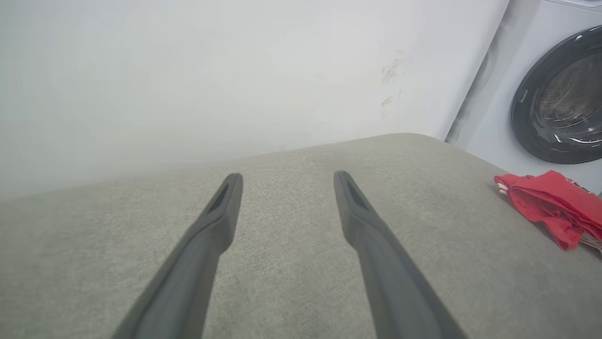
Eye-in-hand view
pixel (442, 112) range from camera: 933 mm
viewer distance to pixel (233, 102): 492 mm
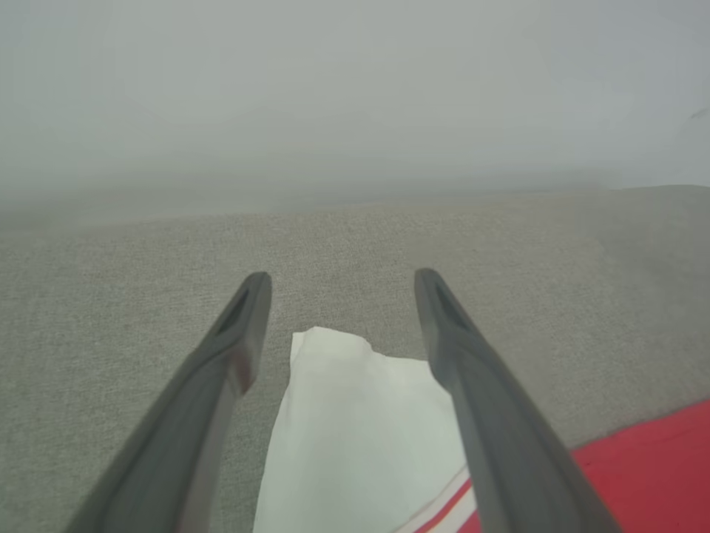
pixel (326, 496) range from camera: 195 mm
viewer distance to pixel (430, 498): 201 mm
